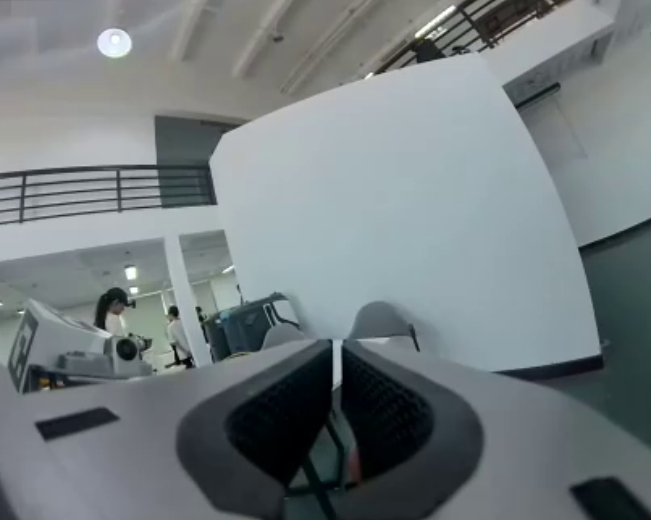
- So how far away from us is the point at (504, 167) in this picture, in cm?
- Roughly 110cm.
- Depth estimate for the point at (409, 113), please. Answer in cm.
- Roughly 140cm.
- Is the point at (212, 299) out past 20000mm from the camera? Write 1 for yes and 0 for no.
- 0
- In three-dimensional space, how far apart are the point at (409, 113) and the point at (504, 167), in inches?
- Roughly 28in.
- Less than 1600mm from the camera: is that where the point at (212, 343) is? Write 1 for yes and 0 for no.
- 0
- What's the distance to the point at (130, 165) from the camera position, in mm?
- Roughly 3138mm.
